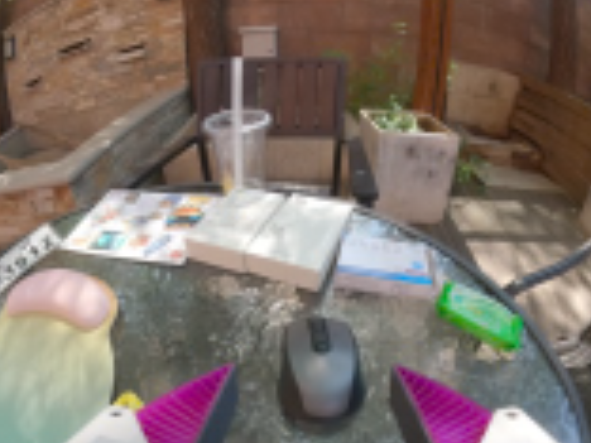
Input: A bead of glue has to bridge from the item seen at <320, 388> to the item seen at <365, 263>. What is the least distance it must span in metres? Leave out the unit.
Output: 0.064
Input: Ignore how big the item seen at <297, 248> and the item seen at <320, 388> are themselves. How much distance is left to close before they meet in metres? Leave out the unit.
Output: 0.056
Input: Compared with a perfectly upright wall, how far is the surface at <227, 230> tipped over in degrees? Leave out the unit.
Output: 88
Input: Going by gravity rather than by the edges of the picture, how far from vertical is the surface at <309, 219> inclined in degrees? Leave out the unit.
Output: 88
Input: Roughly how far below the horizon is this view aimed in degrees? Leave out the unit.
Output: 34
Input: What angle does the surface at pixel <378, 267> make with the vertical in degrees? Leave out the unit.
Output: 89
